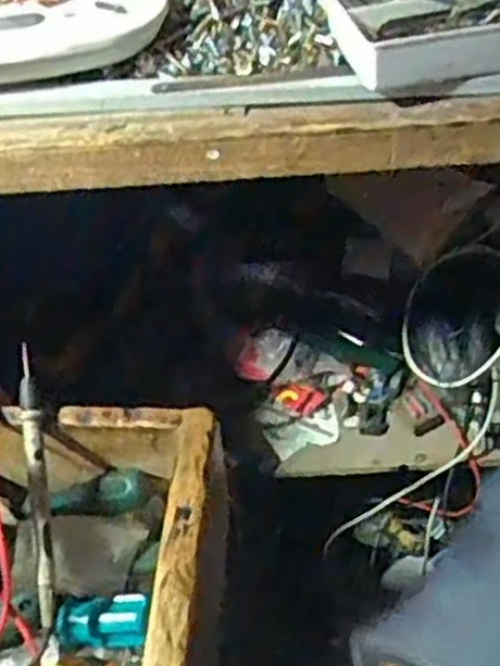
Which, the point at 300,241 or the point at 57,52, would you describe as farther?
the point at 300,241

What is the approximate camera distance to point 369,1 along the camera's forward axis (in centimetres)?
45.4

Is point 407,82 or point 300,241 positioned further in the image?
point 300,241

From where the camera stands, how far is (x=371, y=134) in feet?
1.442

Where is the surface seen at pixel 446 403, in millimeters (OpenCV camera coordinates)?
(183, 65, 756)

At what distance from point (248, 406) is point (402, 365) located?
0.575 feet

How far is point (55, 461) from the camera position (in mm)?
484

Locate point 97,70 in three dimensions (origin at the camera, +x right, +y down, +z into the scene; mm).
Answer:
(-82, -143, 462)

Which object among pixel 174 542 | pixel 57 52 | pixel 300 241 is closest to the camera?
pixel 174 542

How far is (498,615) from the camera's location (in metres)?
0.308

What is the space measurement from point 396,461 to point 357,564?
0.230 metres

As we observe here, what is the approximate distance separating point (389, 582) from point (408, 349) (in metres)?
0.307

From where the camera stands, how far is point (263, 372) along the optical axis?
770mm

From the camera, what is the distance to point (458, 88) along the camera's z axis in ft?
1.429

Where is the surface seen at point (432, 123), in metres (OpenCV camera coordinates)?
(0.098, -0.112, 0.435)

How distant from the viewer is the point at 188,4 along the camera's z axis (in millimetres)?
481

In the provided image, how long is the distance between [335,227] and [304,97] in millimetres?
321

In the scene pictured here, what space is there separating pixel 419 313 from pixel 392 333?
0.114 feet

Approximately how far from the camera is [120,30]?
1.509 feet

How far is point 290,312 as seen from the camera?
822 millimetres

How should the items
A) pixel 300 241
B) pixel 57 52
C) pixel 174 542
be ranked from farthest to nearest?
1. pixel 300 241
2. pixel 57 52
3. pixel 174 542

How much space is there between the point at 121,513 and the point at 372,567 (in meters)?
0.524
